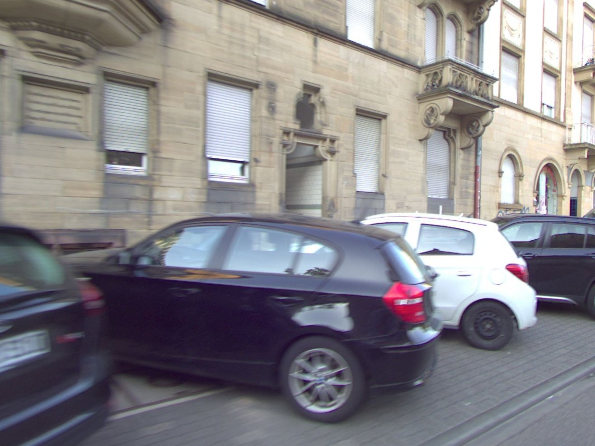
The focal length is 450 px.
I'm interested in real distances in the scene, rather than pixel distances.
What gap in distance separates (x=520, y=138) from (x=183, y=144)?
1367cm

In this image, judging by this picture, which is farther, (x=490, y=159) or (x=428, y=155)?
(x=490, y=159)

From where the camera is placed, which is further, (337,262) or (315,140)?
(315,140)

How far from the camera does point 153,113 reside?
8.64m

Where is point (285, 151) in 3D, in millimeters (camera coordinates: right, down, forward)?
(-266, -1601, 10448)

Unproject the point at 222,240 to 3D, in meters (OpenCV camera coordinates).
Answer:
(-0.59, 0.14, 3.57)

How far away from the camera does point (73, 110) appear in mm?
7865

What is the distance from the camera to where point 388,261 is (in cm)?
338

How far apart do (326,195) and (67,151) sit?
5.88 metres

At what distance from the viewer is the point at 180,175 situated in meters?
8.82

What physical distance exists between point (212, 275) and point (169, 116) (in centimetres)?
594

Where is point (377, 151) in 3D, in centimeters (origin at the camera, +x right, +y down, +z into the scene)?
(223, -191, 1245)

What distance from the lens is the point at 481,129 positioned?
14.1 metres

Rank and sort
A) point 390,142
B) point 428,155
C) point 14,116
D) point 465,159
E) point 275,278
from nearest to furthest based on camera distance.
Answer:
point 275,278 < point 14,116 < point 390,142 < point 428,155 < point 465,159

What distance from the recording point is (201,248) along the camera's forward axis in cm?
380

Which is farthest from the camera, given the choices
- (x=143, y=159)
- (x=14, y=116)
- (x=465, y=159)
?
(x=465, y=159)

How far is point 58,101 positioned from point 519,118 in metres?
15.6

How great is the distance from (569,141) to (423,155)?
10450mm

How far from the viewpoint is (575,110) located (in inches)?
793

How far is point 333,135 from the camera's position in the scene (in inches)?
440

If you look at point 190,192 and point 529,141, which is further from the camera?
point 529,141

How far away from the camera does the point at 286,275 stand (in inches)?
200

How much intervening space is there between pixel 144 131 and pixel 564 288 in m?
7.70
